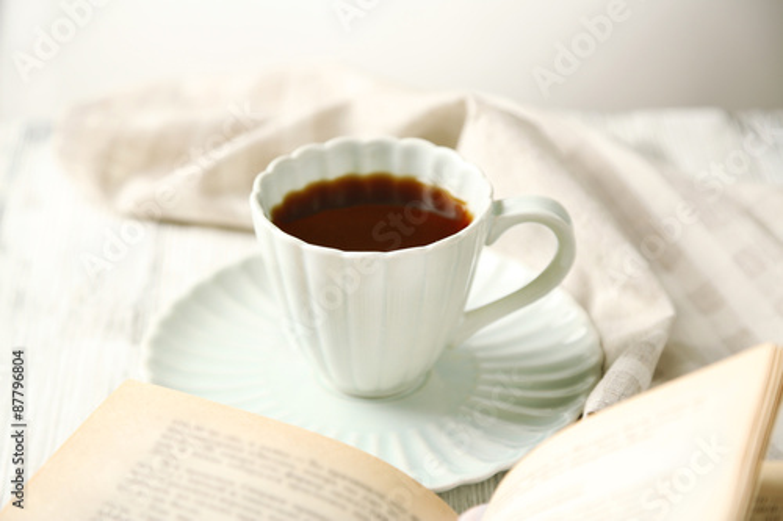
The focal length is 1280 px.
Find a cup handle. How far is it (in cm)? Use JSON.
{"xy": [544, 279], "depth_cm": 43.8}
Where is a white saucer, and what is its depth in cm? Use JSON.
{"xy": [404, 427], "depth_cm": 42.2}
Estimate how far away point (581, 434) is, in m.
0.352
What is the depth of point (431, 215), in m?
0.443
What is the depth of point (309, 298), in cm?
41.2
